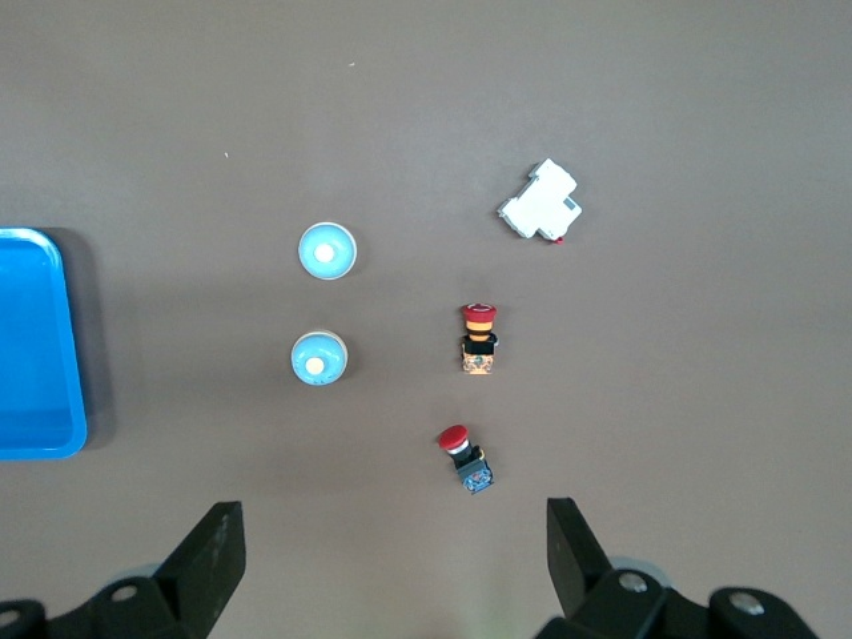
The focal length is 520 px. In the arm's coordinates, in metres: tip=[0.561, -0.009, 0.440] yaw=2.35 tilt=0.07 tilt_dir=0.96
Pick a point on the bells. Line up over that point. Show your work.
Bells: at (317, 360)
Spot straight below the gripper: (410, 301)
Error right in the picture ≈ -0.104 m
Error up in the picture ≈ -0.058 m
Picture right, in the arm's axes = (cos(yaw), sin(yaw)) = (cos(2.35), sin(2.35)) = (-0.703, 0.711)
Picture up, in the arm's axes = (-sin(yaw), cos(yaw)) = (-0.711, -0.703)
Move = error right × picture right + error up × picture up = -0.104 × (-0.703, 0.711) + (-0.058) × (-0.711, -0.703) = (0.114, -0.033) m
Goal = tip + move = (0.561, -0.009) + (0.114, -0.033) = (0.675, -0.042) m
Length of the move = √(0.114² + (-0.033)²) = 0.119 m
Lined up to begin with (within 0.02 m)? 0.119 ≥ 0.02, so no
